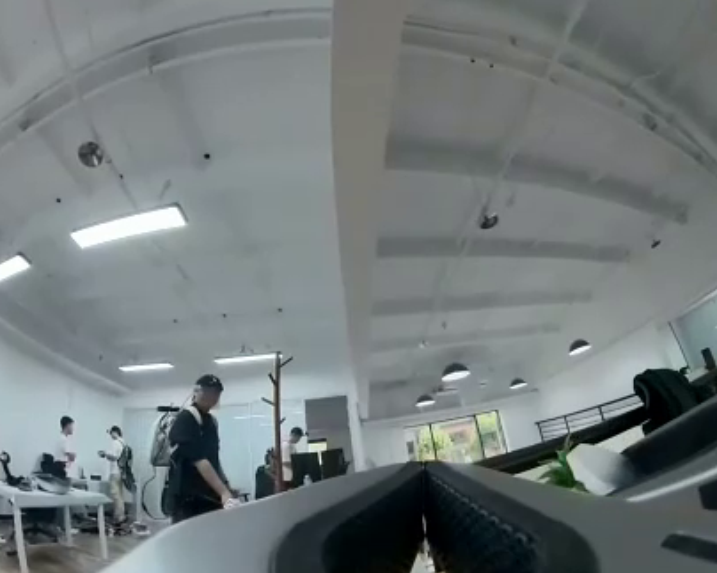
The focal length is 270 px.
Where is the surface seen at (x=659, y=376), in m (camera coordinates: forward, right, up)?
(0.676, 1.315, -0.351)

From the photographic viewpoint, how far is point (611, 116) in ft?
6.330

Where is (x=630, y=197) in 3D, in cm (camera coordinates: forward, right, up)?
(274.4, 392.1, 158.3)

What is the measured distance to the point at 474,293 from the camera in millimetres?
4760

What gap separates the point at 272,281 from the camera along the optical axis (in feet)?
13.928

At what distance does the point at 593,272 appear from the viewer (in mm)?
4282

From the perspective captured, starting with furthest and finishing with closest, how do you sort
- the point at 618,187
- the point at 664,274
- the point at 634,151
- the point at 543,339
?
the point at 543,339
the point at 664,274
the point at 618,187
the point at 634,151

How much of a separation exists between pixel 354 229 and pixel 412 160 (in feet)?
5.527

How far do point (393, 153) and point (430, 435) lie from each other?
6749 millimetres

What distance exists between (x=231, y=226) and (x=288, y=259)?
897 mm

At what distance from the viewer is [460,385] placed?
271.24 inches

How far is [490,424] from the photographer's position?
6268 mm

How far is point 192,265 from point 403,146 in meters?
3.187

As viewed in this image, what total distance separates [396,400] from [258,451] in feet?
12.456

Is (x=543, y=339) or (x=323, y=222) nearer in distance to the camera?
(x=323, y=222)

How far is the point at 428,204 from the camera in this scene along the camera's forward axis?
10.748ft

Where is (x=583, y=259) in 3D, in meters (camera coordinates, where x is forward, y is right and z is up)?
(3.902, 4.047, 0.667)

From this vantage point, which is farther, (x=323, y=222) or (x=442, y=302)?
(x=442, y=302)

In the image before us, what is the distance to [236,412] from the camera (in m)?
5.411

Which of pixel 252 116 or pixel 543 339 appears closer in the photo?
pixel 252 116

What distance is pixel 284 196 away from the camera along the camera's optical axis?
3.061 m

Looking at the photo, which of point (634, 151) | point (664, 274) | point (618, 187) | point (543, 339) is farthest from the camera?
point (543, 339)

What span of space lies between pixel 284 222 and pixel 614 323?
718.3cm
